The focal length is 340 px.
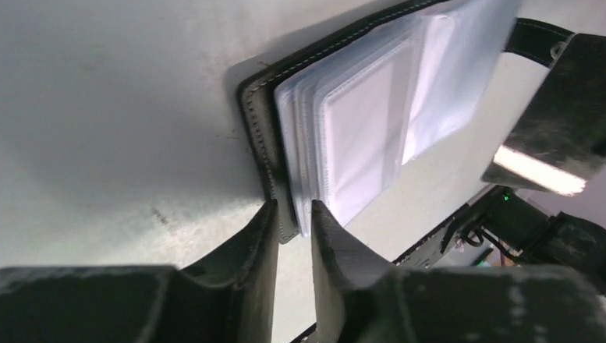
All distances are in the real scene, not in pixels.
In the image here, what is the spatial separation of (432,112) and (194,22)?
0.13 m

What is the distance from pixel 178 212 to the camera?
125 mm

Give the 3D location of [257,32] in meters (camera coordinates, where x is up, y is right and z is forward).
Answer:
(0.042, -0.014, 0.101)

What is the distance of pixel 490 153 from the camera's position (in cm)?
35.7

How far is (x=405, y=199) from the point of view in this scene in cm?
27.3

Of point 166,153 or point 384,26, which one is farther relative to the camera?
point 384,26

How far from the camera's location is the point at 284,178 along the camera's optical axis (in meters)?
0.14

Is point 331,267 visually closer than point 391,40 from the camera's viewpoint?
Yes

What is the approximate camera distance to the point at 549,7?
22.4 centimetres

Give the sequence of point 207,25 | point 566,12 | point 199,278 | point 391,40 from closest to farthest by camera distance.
point 199,278 → point 207,25 → point 391,40 → point 566,12

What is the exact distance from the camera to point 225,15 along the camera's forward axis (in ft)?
0.30

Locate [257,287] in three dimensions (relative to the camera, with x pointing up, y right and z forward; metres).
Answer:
(-0.023, -0.009, 0.066)

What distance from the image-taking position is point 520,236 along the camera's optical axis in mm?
437

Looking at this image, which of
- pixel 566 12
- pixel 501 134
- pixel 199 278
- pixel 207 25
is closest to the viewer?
pixel 199 278

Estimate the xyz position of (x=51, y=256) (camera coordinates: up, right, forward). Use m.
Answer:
(-0.027, -0.079, 0.103)

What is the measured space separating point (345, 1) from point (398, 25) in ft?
0.09

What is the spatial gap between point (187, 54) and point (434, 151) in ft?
0.67

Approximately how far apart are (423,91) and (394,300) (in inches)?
5.73

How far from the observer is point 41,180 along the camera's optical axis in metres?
0.09

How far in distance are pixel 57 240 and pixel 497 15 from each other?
204mm

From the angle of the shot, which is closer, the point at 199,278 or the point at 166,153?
the point at 199,278

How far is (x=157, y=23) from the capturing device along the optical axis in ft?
0.27

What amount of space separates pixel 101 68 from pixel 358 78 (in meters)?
0.08
